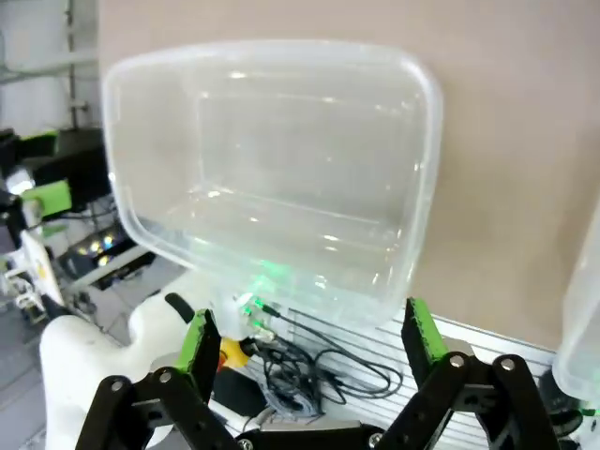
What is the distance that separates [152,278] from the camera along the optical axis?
2.264 meters

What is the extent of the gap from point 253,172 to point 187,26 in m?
0.199

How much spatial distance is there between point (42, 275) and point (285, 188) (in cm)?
138.2

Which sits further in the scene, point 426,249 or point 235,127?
point 235,127

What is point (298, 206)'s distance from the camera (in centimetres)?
36.4

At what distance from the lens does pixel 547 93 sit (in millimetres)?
203

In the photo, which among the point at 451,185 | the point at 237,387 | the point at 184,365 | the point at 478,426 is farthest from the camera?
the point at 237,387

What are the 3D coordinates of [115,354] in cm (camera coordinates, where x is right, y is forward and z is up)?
(-25.0, 39.3, -16.6)

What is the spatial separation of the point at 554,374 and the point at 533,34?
271 mm

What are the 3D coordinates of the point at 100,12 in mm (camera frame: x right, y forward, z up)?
(-319, 393, 351)

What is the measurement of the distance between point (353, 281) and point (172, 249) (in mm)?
209

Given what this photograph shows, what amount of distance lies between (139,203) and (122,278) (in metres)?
1.745

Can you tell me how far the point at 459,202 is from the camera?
0.914 ft

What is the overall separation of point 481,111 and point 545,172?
76 mm

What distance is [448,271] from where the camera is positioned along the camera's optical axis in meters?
0.310

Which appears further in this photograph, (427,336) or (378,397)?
(378,397)

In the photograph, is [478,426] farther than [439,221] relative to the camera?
Yes

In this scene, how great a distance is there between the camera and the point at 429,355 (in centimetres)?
10.1

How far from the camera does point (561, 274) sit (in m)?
0.251

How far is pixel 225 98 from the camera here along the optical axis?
1.156ft

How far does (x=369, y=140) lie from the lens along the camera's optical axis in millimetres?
297

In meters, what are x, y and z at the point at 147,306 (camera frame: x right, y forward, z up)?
(-0.233, 0.474, -0.112)

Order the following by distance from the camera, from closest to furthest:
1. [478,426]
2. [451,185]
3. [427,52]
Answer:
[427,52] → [451,185] → [478,426]
